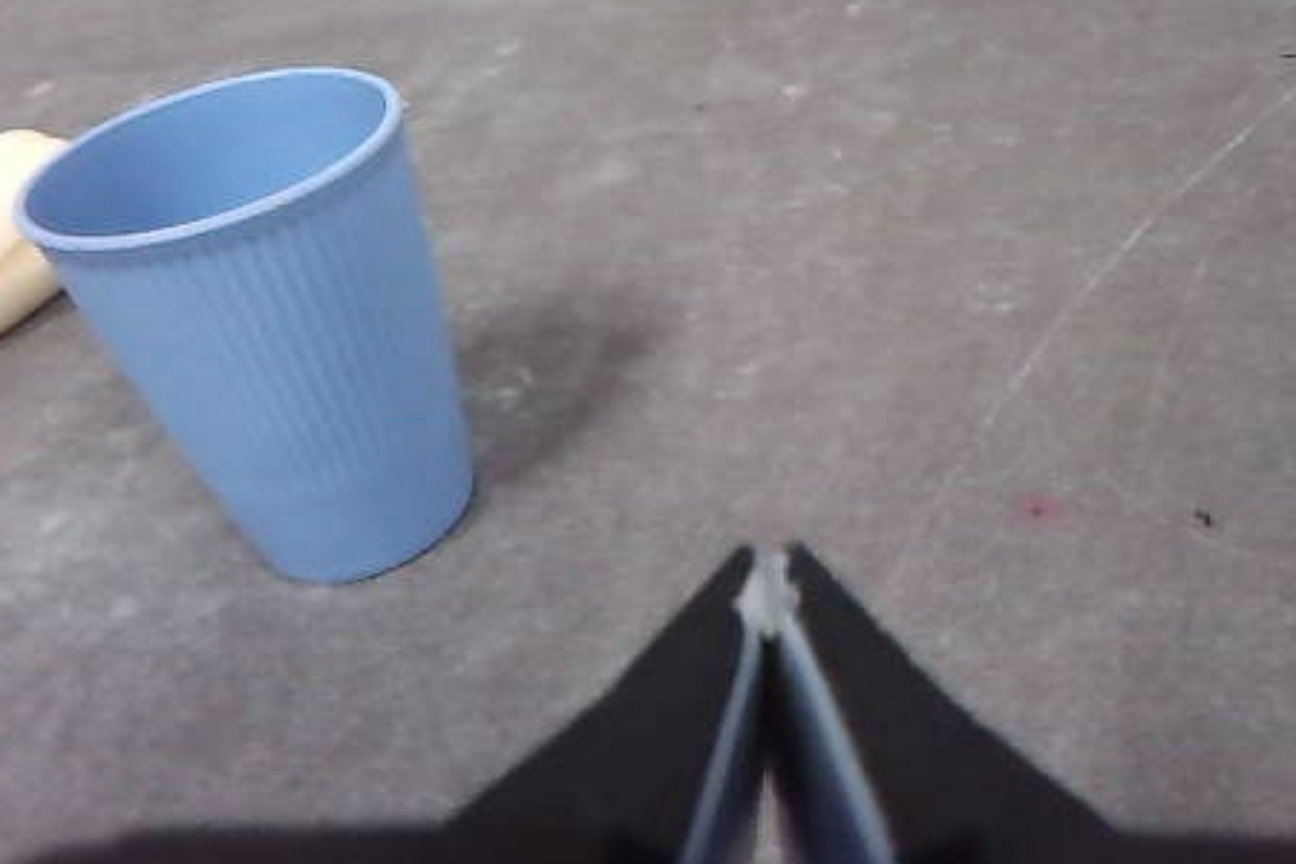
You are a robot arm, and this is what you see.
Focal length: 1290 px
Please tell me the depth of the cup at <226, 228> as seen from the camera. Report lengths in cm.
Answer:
Roughly 25.3 cm
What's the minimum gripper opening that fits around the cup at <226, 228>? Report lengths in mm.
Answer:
Roughly 72 mm
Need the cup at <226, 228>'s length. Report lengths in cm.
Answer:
Roughly 12.1 cm
